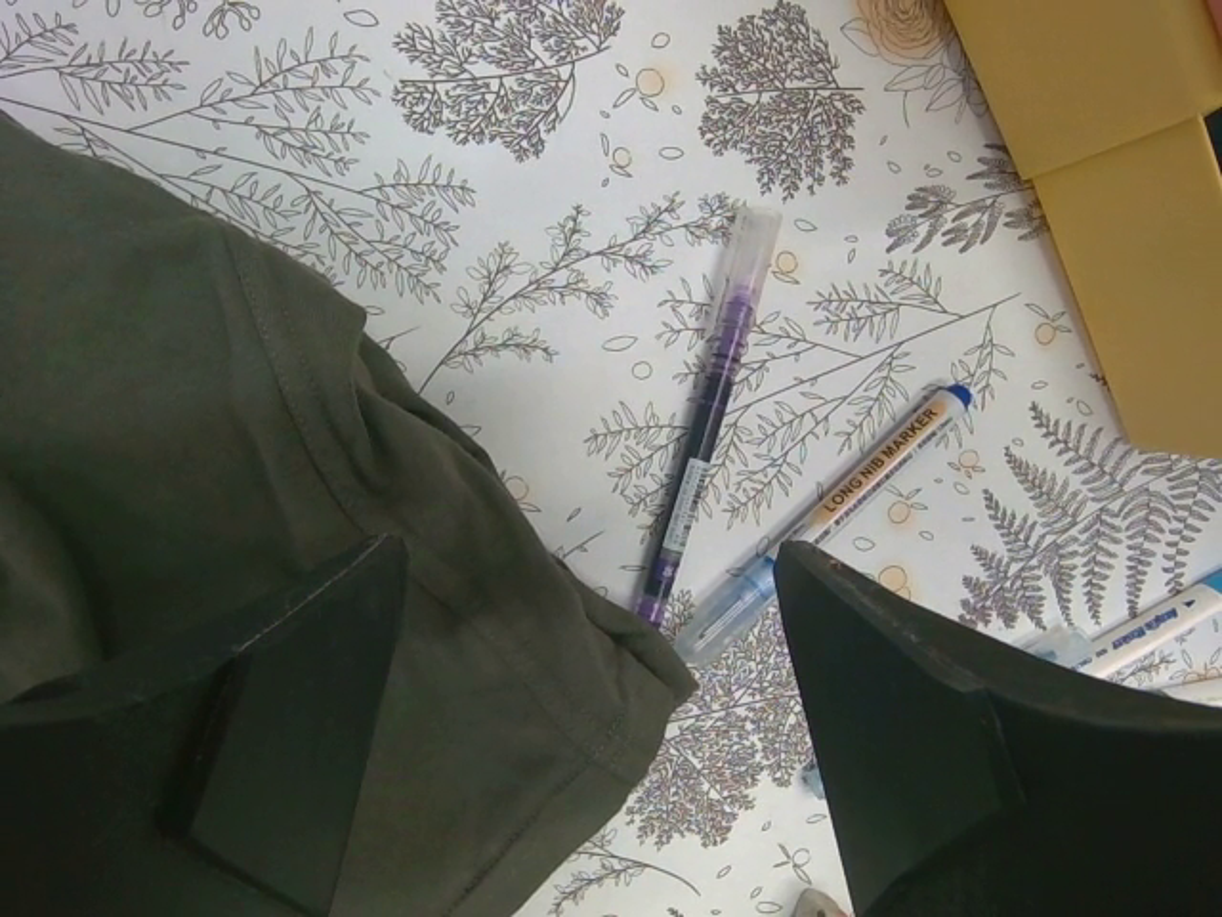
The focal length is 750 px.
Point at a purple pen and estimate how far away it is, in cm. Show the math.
Position in the image: (757, 228)
Edges: (655, 625), (760, 210)
Apparent size = √((760 − 655)² + (625 − 210)²) = 428 px
Real size ≈ 13.7 cm
Depth = focal length × real size / apparent size = 750 × 13.7 / 428 = 24.0 cm
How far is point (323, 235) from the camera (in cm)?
21.7
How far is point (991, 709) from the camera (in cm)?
7.0
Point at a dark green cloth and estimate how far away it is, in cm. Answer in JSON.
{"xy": [210, 434], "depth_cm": 18.4}
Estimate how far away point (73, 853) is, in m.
0.060
